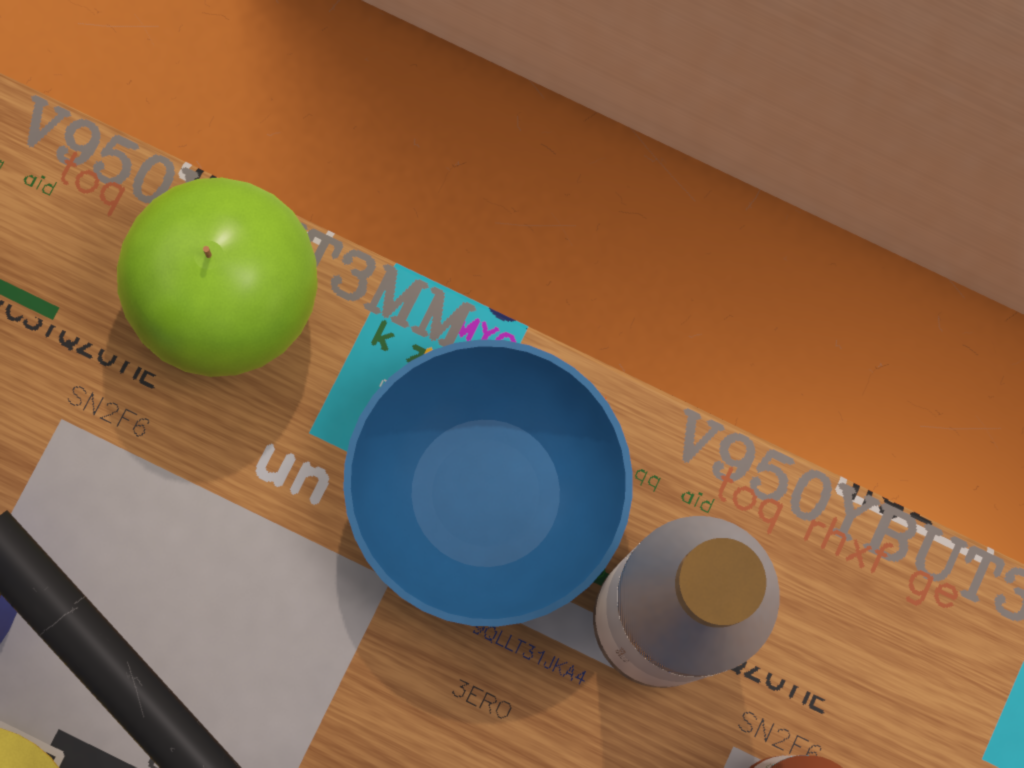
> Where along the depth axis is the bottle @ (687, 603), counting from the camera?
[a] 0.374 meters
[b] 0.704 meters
b
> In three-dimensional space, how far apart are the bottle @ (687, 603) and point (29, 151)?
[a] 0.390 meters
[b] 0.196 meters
a
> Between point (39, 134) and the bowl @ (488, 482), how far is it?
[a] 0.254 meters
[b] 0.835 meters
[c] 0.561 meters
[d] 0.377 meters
a
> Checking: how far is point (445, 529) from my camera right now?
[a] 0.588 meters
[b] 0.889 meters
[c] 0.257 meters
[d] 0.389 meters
b
